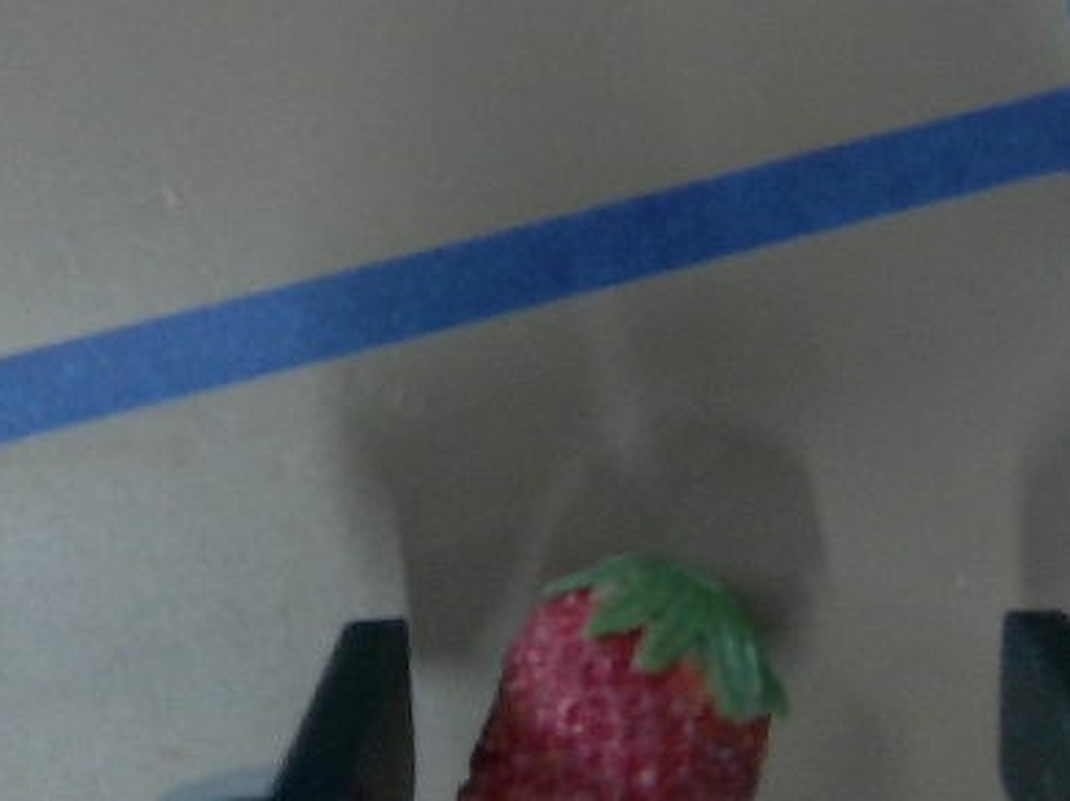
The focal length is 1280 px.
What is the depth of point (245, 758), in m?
0.159
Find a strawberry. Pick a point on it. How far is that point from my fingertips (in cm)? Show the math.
Where the fingertips would meet: pixel (701, 671), depth: about 16.0 cm
Strawberry: pixel (629, 728), depth: about 13.8 cm
Ahead = object depth - fingertip depth = 13.8 - 16.0 = -2.2 cm
Right of the fingertips: about -1.0 cm
Down from the fingertips: about -0.2 cm
Straight-line distance = sqrt(ahead^2 + right^2 + down^2) = sqrt((-2.2)^2 + (-1.0)^2 + (-0.2)^2) = 2.4 cm
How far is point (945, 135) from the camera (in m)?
0.157
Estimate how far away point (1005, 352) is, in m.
0.161
